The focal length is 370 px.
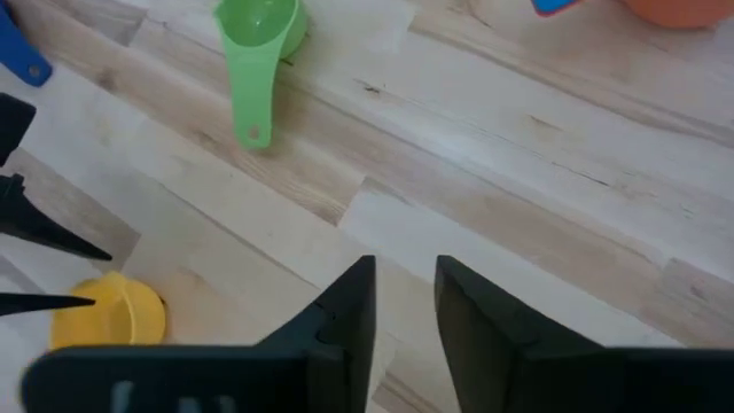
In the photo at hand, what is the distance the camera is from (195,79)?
31.8 centimetres

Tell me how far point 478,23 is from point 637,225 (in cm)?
17.3

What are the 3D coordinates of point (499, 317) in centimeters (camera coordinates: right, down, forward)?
(2.4, 2.0, 6.9)

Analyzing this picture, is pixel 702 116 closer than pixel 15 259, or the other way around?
pixel 702 116

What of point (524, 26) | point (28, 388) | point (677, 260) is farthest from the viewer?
point (524, 26)

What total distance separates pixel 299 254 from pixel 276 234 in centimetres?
2.4

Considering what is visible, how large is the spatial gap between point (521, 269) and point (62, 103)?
42.9 centimetres

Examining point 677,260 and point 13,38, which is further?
point 13,38

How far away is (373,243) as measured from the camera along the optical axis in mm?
263

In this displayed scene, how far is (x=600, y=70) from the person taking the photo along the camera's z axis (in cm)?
24.5

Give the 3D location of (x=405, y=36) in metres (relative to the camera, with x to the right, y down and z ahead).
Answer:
(0.025, -0.131, 0.279)

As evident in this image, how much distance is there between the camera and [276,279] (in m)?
0.275

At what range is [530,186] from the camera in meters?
0.245

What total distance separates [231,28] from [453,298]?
281 millimetres

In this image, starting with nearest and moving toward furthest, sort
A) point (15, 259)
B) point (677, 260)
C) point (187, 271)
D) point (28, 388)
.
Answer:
point (28, 388) < point (677, 260) < point (187, 271) < point (15, 259)

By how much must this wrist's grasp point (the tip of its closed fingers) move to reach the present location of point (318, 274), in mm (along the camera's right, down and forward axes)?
(-49, 29, 158)

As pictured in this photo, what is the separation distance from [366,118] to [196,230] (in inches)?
6.37

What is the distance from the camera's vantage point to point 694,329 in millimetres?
213

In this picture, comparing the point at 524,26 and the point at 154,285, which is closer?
the point at 524,26

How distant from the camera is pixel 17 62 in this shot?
0.350 meters

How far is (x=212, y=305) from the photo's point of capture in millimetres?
285

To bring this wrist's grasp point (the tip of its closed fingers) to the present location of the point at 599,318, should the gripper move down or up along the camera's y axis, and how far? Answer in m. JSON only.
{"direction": "down", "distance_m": 0.048}

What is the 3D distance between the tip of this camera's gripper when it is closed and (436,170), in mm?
162

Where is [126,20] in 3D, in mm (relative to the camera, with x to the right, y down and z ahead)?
(-231, -178, 345)

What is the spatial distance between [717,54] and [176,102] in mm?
397

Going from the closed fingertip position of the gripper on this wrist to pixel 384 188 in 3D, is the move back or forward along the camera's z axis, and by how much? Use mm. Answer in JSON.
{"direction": "forward", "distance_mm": 158}

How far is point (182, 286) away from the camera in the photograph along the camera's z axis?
29.3 cm
